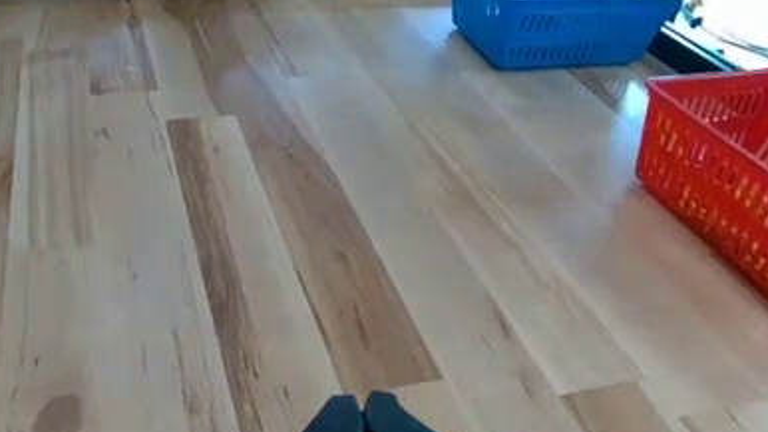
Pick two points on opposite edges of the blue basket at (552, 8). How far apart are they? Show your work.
Physical span ≈ 16.3 cm
Opposite edges: (454, 10), (677, 10)
Span in the image = 677 - 454 = 223 px
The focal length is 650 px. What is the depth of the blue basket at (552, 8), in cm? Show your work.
Distance = focal length × physical span / span in the image = 650 × 16.3 / 223 = 47.5 cm
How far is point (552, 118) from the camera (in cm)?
44.3
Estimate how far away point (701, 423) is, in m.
0.264
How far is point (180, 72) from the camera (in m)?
0.450
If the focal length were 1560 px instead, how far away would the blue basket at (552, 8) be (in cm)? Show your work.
Distance = focal length × physical span / span in the image = 1560 × 16.3 / 223 = 114.0 cm
